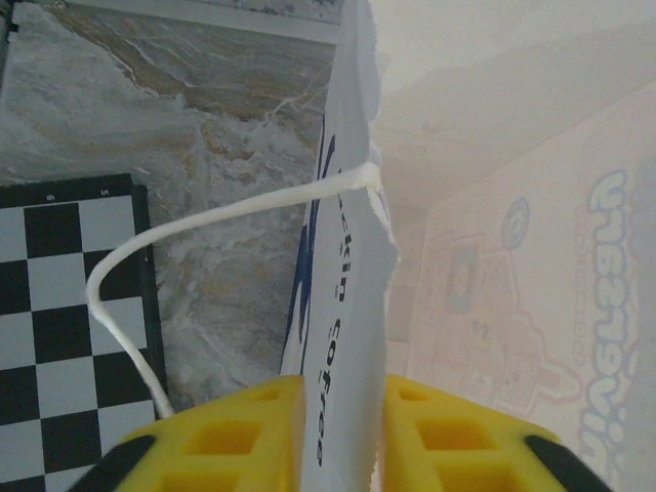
(1) Hey, which is nearer the camera, the spot at pixel (x=284, y=415) or the spot at pixel (x=54, y=132)?
Solution: The spot at pixel (x=284, y=415) is closest.
(2) If I drew a straight line from the spot at pixel (x=281, y=366) to the spot at pixel (x=31, y=230), how long would it be, in centimeters?
Solution: About 22.6 cm, straight-line.
(3) Please estimate how far the spot at pixel (x=284, y=415) lies from the spot at pixel (x=54, y=132). [centimeters]
Solution: My estimate is 39.4 cm.
(4) The spot at pixel (x=272, y=392) from the spot at pixel (x=55, y=322), distance, in centimeters?
Solution: They're about 29.8 cm apart.
(5) At what distance from the camera does the spot at pixel (x=272, y=392) appear, in centimeters?
Solution: I'd say 8.1 cm.
